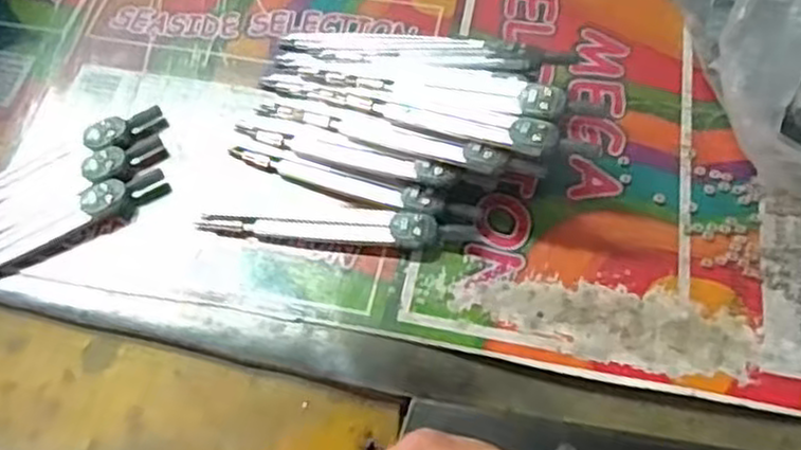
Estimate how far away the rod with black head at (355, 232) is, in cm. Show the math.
Edges: (197, 220), (479, 236)
Actual size ≈ 11.4 cm
Apparent size = √((479 − 197)² + (236 − 220)²) = 282 px
Focal length ≈ 770 px
Depth = focal length × actual size ÷ apparent size = 770 × 11.4 ÷ 282 = 31.1 cm
